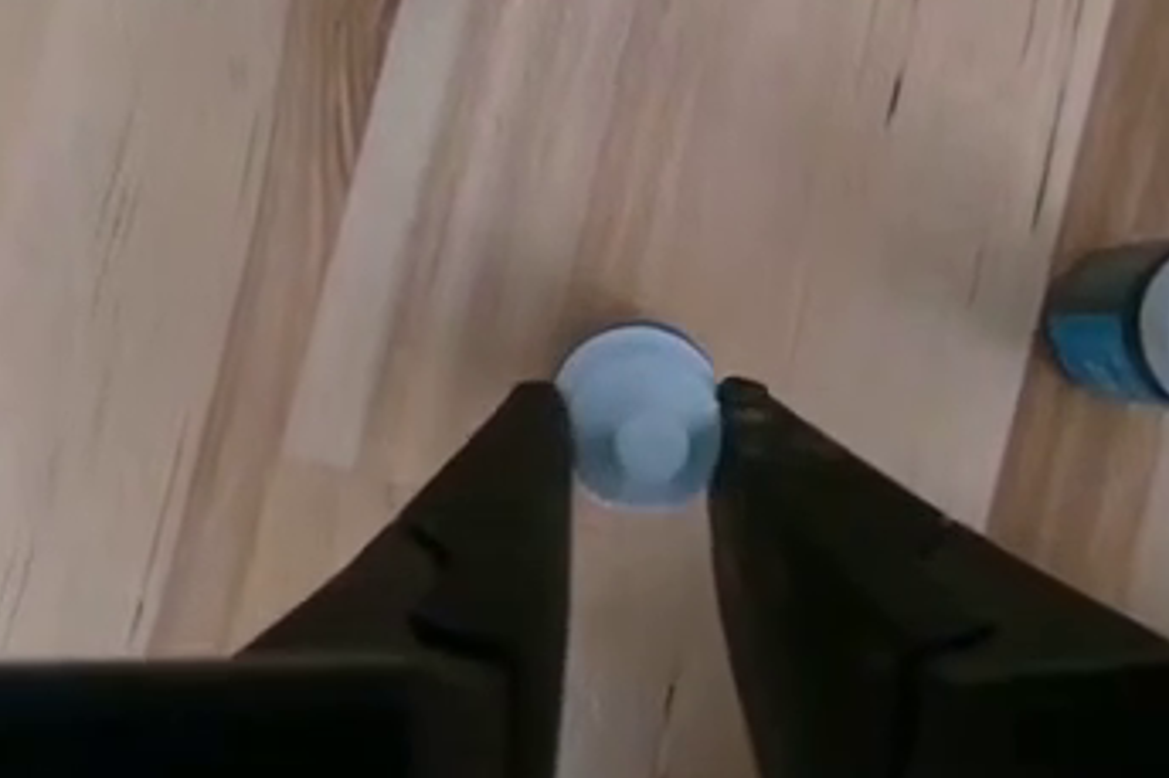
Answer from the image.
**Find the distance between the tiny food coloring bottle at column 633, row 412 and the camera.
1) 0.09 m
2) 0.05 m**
1

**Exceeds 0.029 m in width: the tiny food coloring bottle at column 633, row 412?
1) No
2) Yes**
1

